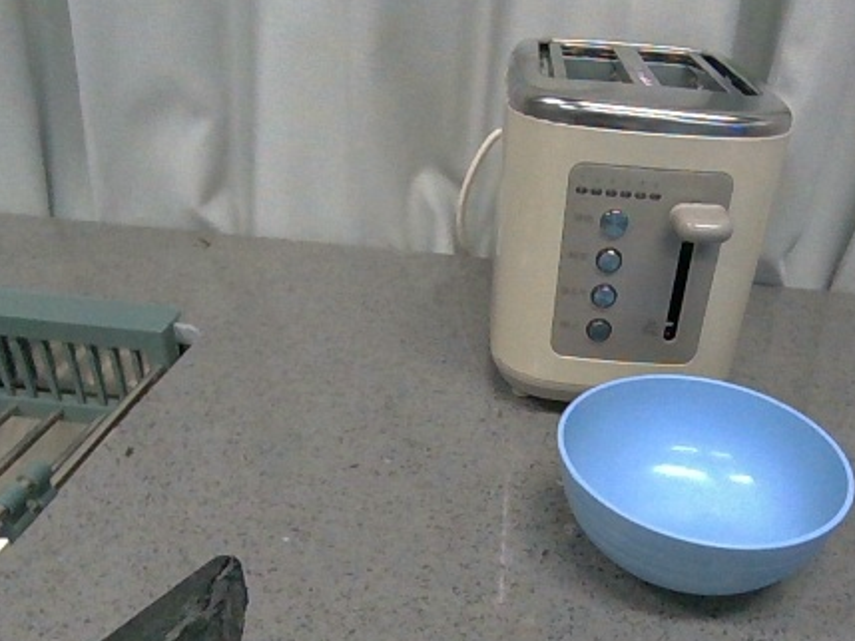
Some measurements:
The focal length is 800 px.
Looking at the picture, what's the actual width of the blue bowl near (704,486) in cm?
It's about 13.0 centimetres across.
From this vantage point, how far off is the blue bowl near (704,486) in cm?
The depth is 42.2 centimetres.
